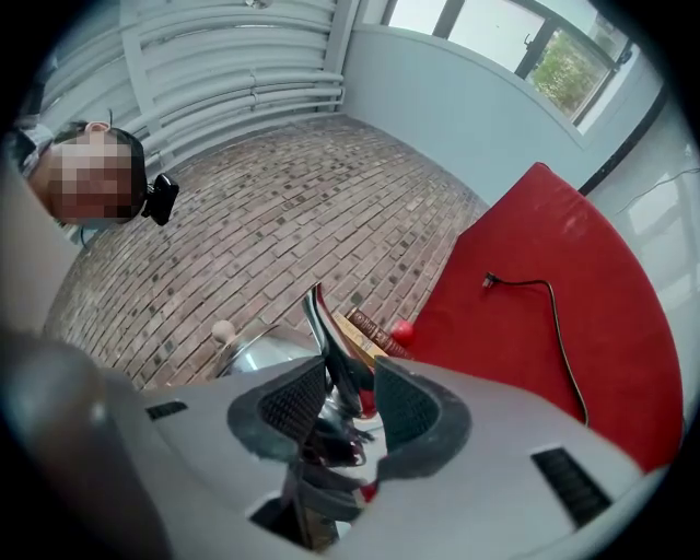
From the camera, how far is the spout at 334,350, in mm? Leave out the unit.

102

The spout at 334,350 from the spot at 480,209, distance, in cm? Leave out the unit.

171.9

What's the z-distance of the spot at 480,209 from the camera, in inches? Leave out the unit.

46.3

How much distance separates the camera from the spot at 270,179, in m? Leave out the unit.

0.771

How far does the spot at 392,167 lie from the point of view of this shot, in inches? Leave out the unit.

42.3

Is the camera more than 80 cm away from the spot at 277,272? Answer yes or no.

no

